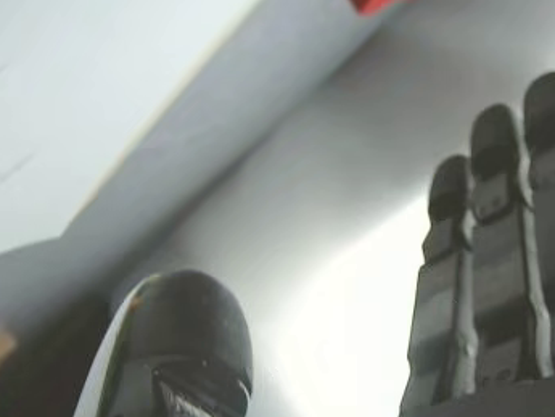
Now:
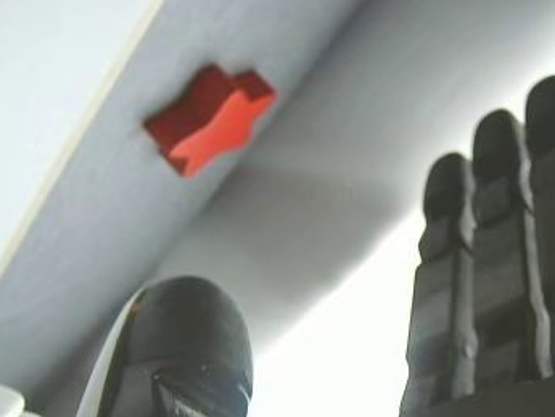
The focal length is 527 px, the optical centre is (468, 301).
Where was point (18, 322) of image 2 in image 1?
[163, 156]
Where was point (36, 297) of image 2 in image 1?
[188, 129]
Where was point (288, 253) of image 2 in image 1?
[411, 134]
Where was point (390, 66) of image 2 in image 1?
out of view
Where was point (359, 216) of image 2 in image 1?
[497, 99]
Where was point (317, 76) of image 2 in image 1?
out of view
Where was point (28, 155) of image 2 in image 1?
out of view
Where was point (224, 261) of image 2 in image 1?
[343, 135]
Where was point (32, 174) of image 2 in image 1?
out of view
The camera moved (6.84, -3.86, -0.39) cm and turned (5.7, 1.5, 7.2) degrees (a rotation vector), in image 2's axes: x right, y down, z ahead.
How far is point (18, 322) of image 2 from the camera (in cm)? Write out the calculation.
In image 1: (163, 156)
Lens distortion: small
Without the rotation = (163, 156) rotated by (-5.7, -1.5, -7.2) degrees = (138, 249)
Shift in x = 138 - 18 = 120 px
Pixels from centre = 138 - 468 = -330 px
Depth = (focal length * move right - pixels from centre * move ahead) / shift = (527 * 6.84 - (-330) * (-0.39)) / 120 = (3604.68 - 128.7) / 120 = 3475.98 / 120 = 29.0 cm
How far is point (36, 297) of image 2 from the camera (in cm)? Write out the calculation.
In image 1: (188, 129)
Lens distortion: small
Without the rotation = (188, 129) rotated by (-5.7, -1.5, -7.2) degrees = (161, 220)
Shift in x = 161 - 36 = 125 px
Pixels from centre = 161 - 468 = -307 px
Depth = (focal length * move right - pixels from centre * move ahead) / shift = (527 * 6.84 - (-307) * (-0.39)) / 125 = (3604.68 - 119.73) / 125 = 3484.95 / 125 = 27.9 cm
